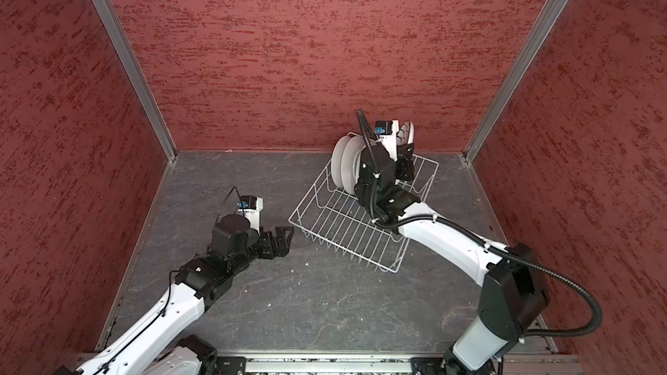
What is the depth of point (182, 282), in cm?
54.6
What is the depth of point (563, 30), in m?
0.846
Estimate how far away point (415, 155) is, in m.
1.092
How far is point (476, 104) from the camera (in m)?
1.119
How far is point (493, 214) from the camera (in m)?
1.132
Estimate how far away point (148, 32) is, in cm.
92.1
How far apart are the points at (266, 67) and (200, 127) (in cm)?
38.1
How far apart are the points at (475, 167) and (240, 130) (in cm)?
95.8
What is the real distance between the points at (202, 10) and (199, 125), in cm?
43.0
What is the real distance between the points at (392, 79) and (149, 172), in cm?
90.3
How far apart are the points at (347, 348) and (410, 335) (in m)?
0.171
